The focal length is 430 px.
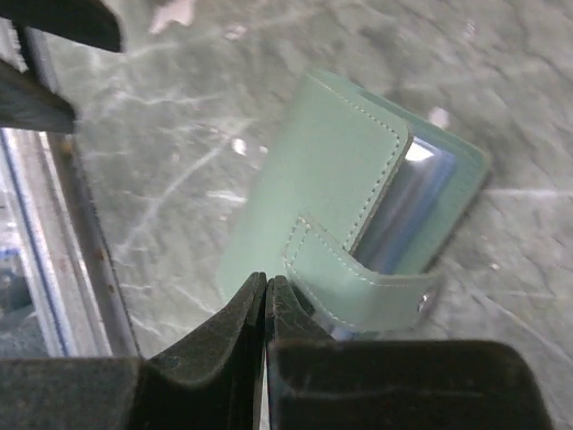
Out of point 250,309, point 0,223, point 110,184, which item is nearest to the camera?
point 250,309

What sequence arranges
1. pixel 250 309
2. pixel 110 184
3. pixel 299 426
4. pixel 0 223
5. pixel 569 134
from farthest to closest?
pixel 0 223, pixel 110 184, pixel 569 134, pixel 250 309, pixel 299 426

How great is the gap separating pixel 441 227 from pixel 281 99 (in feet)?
0.291

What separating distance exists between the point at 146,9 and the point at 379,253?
0.612 feet

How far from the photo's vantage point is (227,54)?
0.687 feet

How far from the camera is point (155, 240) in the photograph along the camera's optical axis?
0.256 m

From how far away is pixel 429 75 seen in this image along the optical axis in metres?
0.156

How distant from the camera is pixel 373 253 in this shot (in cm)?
16.0

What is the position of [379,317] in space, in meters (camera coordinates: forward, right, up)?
(0.136, 0.029, -0.032)

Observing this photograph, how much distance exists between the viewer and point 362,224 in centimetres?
12.9

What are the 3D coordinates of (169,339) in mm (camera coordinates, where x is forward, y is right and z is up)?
(257, -70, -75)

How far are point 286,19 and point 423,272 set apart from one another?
121 millimetres

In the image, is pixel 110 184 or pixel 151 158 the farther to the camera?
pixel 110 184

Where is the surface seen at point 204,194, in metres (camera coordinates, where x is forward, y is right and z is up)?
(0.228, -0.043, 0.011)

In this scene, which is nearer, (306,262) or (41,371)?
(41,371)

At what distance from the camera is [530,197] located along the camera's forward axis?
0.141 metres

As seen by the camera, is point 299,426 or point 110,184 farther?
point 110,184

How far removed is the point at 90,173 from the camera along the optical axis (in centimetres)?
28.9

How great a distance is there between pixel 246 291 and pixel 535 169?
100mm

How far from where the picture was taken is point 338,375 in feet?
0.118

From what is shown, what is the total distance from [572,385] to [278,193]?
0.391 ft

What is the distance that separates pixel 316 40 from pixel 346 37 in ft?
0.047

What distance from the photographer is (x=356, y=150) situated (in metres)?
0.132
